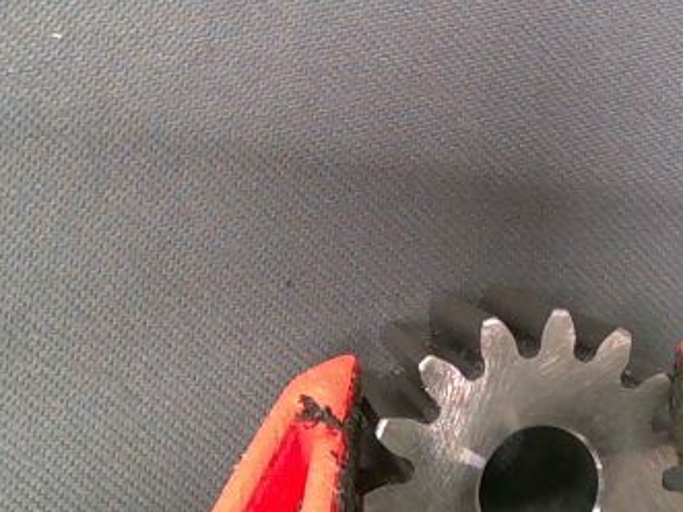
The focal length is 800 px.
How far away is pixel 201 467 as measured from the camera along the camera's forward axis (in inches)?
4.77

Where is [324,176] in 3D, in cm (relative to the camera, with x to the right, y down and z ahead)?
(-0.2, -1.2, 12.0)

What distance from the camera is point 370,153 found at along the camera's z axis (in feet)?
0.399

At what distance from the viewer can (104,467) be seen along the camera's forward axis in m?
0.118

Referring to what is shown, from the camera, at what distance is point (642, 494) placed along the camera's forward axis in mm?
91

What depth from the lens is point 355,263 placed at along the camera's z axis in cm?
12.1

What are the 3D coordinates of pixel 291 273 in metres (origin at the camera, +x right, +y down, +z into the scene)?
(-0.007, 0.002, 0.119)

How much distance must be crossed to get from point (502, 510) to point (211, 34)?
7.4 cm

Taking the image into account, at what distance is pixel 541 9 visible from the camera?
0.122 meters

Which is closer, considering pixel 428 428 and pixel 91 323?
pixel 428 428

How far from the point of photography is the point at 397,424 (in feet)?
0.287

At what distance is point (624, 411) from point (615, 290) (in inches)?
1.61

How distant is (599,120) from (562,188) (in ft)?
0.042

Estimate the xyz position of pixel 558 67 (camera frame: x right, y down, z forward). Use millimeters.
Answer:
(35, -31, 123)

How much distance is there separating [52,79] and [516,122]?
6.8 cm

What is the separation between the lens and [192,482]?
0.399 feet

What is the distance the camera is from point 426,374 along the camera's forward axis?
88 mm

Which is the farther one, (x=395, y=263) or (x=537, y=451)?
(x=395, y=263)

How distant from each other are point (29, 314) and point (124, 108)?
0.030 metres
